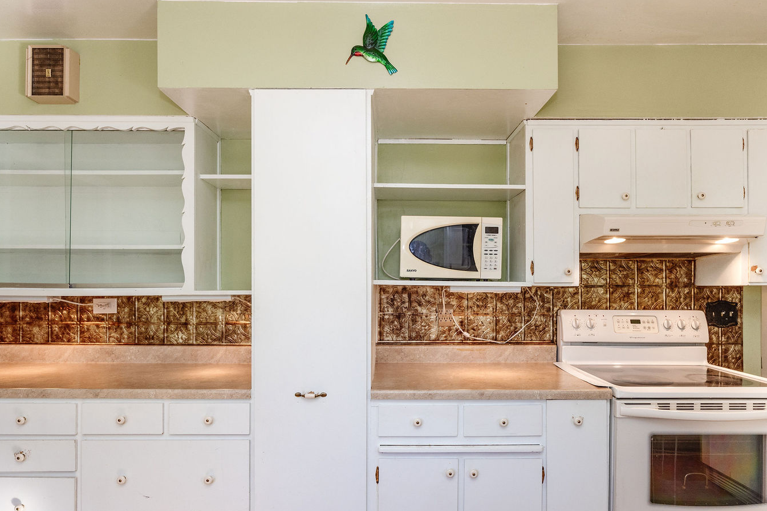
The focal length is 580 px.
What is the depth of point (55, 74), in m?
2.45
